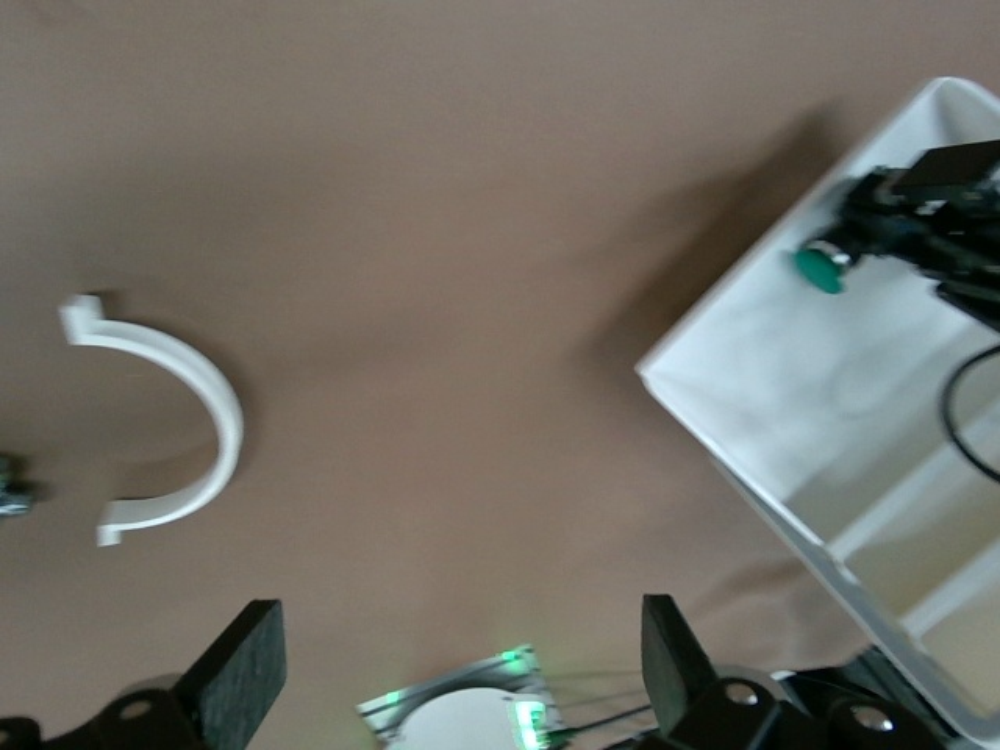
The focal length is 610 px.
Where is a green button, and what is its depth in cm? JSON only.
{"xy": [814, 264], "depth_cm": 40.2}
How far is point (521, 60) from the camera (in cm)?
37.1
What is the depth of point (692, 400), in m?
0.465
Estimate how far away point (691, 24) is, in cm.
38.3
